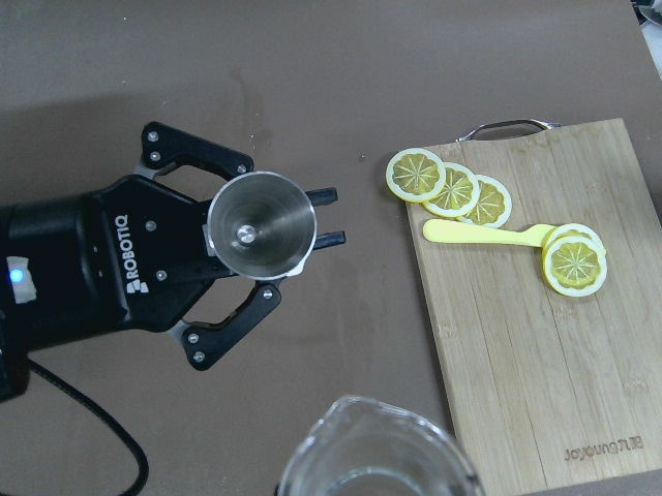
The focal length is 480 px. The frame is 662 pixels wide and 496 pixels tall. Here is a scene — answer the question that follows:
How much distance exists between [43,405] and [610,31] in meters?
0.710

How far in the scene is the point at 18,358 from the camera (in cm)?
17.8

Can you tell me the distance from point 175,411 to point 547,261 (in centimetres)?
36.9

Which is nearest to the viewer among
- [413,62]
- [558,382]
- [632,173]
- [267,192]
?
[267,192]

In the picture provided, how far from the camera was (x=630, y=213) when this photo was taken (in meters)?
0.470

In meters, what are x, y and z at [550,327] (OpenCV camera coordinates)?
(0.201, 0.074, 0.440)

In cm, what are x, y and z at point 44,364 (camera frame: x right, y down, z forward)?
(-26.8, 11.0, 44.5)

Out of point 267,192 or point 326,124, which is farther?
point 326,124

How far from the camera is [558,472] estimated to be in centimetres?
40.6

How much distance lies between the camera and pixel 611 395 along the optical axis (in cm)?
42.4

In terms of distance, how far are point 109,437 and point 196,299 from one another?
29.0 centimetres

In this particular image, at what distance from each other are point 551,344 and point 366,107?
302mm

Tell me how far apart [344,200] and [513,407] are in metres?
0.249

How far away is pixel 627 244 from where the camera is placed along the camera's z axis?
46.1 cm

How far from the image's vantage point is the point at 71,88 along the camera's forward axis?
1.719ft

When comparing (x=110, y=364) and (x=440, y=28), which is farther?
(x=440, y=28)

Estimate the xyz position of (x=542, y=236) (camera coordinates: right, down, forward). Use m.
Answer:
(0.200, -0.010, 0.454)

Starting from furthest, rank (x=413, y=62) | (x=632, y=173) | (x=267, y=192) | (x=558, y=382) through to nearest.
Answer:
1. (x=413, y=62)
2. (x=632, y=173)
3. (x=558, y=382)
4. (x=267, y=192)

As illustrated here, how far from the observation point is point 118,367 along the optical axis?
0.444 m

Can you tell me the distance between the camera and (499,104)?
20.47 inches

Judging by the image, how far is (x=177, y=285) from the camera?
21.4 centimetres

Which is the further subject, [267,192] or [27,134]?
[27,134]

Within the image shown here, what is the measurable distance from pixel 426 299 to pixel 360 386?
0.336 feet
